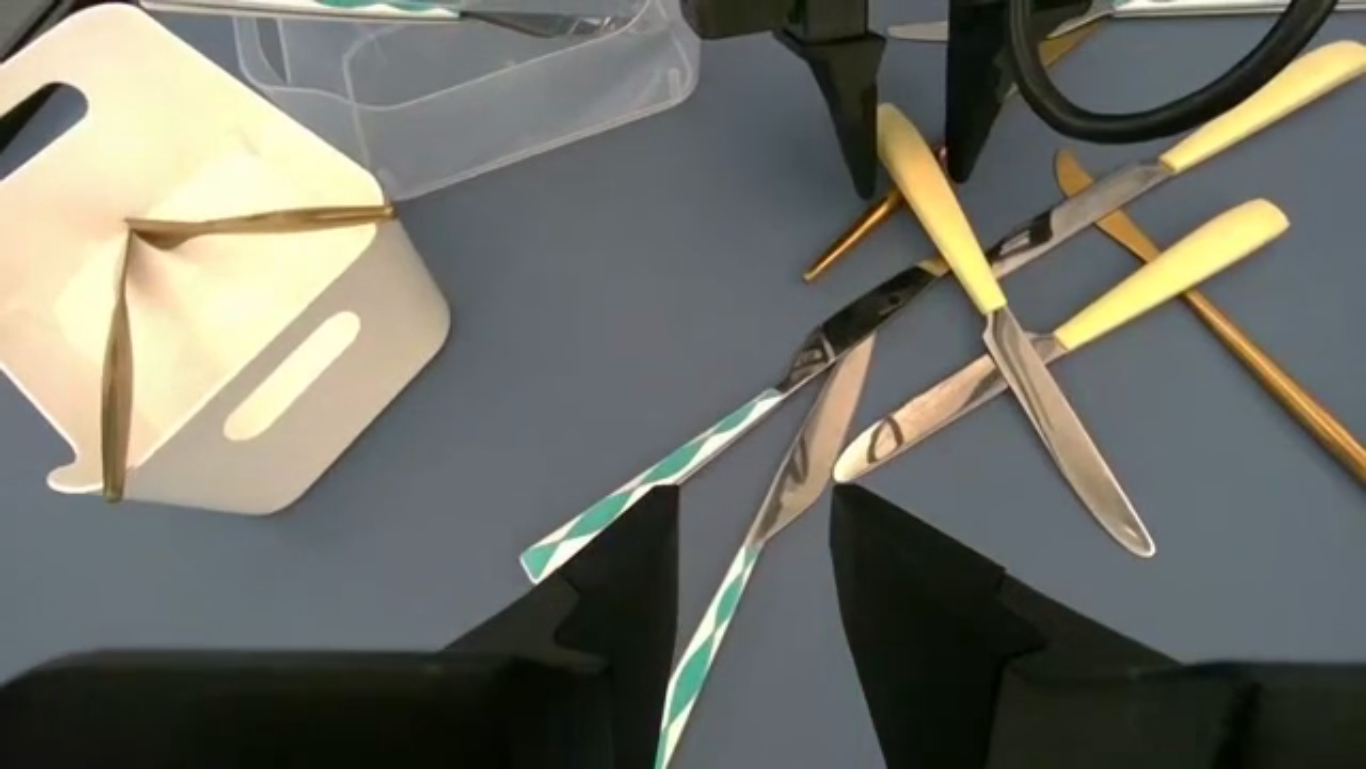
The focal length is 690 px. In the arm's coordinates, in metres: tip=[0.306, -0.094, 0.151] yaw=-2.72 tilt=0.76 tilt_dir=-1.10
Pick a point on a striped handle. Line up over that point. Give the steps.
Striped handle: at (694, 460)
Where the gripper would land: (738, 615)
Offset right in the picture ~ -0.015 m
Offset up in the picture ~ 0.058 m
Picture right, in the arm's axes = (cos(yaw), sin(yaw)) = (cos(-2.72), sin(-2.72)) = (-0.912, -0.409)
Picture up, in the arm's axes = (-sin(yaw), cos(yaw)) = (0.409, -0.912)
Move = offset right * picture right + offset up * picture up = -0.015 * (-0.912, -0.409) + 0.058 * (0.409, -0.912) = (0.037, -0.047) m
New position = tip + move = (0.306, -0.094) + (0.037, -0.047) = (0.343, -0.141) m
Distance to move = sqrt(0.037**2 + (-0.047)**2) = 0.060 m
Lined up already (within 0.02 m)? 0.060 >= 0.02, so no
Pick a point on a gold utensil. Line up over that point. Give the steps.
Gold utensil: at (1117, 225)
Where the gripper would land: (738, 615)
Offset right in the picture ~ 0.171 m
Offset up in the picture ~ 0.161 m
Picture right, in the arm's axes = (cos(yaw), sin(yaw)) = (cos(-2.72), sin(-2.72)) = (-0.912, -0.409)
Picture up, in the arm's axes = (-sin(yaw), cos(yaw)) = (0.409, -0.912)
Move = offset right * picture right + offset up * picture up = 0.171 * (-0.912, -0.409) + 0.161 * (0.409, -0.912) = (-0.090, -0.217) m
New position = tip + move = (0.306, -0.094) + (-0.090, -0.217) = (0.216, -0.311) m
Distance to move = sqrt((-0.090)**2 + (-0.217)**2) = 0.235 m
Lined up already (within 0.02 m)? 0.235 >= 0.02, so no
